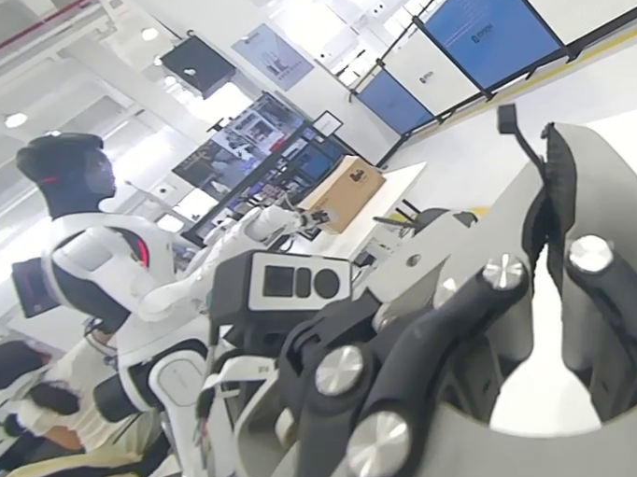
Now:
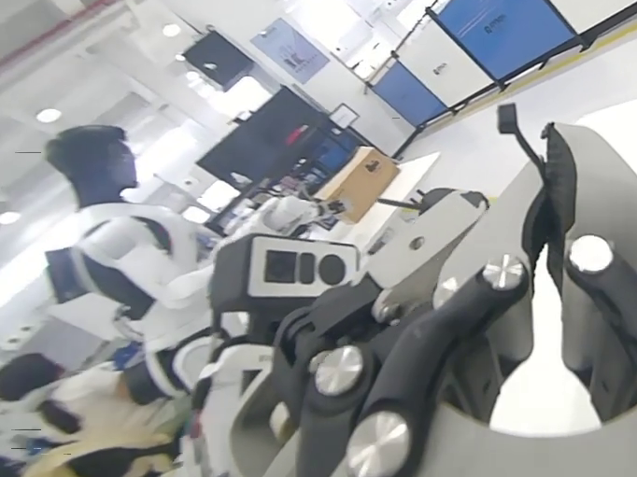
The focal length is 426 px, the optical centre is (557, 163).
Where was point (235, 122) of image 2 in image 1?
[215, 129]
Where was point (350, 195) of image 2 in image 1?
[334, 205]
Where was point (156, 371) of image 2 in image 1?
[129, 386]
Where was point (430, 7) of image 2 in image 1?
[417, 15]
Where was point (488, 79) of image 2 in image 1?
[474, 88]
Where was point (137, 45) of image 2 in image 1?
[113, 49]
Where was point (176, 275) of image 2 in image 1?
[154, 287]
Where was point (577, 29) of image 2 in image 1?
[564, 40]
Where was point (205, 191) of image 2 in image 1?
[182, 200]
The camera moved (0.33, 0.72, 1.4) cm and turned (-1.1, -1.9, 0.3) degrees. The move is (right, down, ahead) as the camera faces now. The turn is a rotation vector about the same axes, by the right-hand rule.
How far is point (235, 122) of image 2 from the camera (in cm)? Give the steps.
In image 1: (215, 129)
Lens distortion: too large to triangulate
Depth by eye: about 477.4 cm
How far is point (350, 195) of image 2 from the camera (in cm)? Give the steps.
In image 1: (334, 205)
Lens distortion: small
With the camera's turn undone = (334, 205) rotated by (1.1, 1.9, -0.3) degrees = (352, 197)
Disparity in x = 352 - 350 = 2 px, too small to triangulate
Depth by eye: about 169.1 cm
